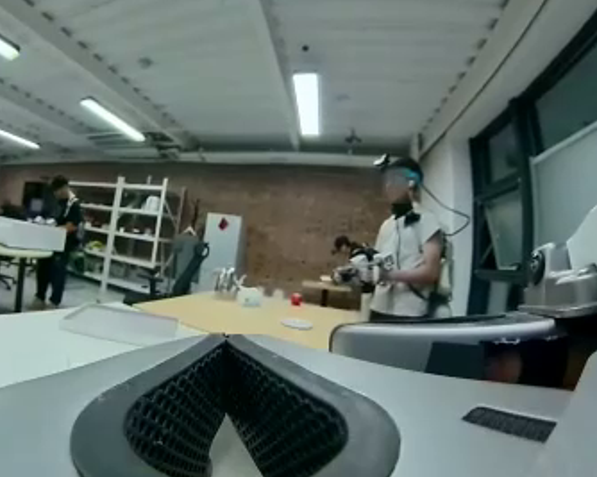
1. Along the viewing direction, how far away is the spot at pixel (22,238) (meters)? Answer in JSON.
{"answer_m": 1.61}
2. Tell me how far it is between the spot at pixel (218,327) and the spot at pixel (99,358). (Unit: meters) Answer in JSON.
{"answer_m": 0.56}
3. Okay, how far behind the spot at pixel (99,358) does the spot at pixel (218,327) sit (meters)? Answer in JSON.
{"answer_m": 0.53}
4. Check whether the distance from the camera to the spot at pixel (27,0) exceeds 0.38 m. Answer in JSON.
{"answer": true}
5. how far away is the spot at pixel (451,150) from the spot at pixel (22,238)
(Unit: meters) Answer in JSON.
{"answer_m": 4.52}
